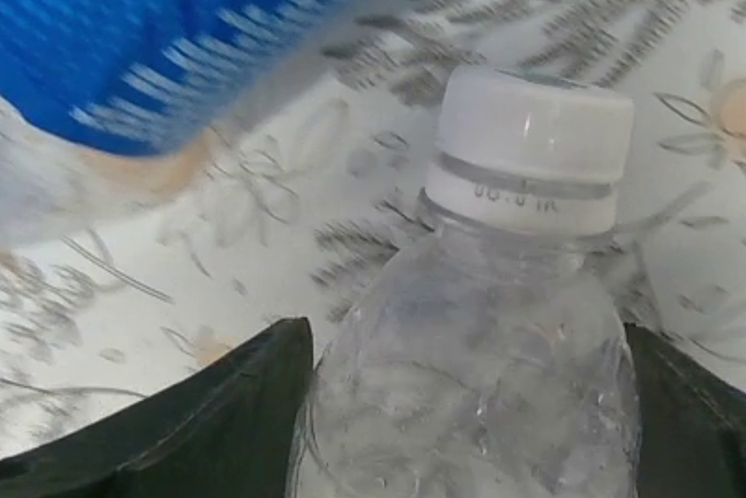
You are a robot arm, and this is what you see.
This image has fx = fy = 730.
Prompt: If this photo were mirrored left to right, would the white cap seen at (530, 161) end up on the left half?
Response: yes

Prompt: Which side of the image centre is crowded by the white cap seen at (530, 161), right or left?
Response: right

